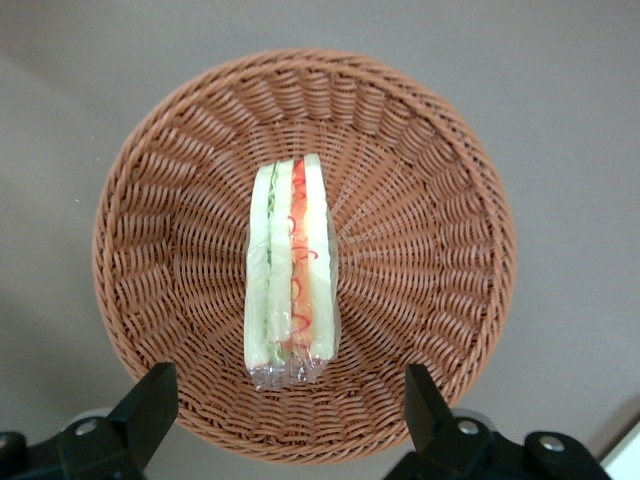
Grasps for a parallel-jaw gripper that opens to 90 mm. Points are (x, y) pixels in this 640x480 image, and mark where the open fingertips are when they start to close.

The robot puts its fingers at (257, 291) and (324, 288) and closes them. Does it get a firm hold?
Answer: No

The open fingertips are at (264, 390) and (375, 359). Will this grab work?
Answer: No

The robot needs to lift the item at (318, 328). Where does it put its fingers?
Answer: [[222, 290], [360, 289]]

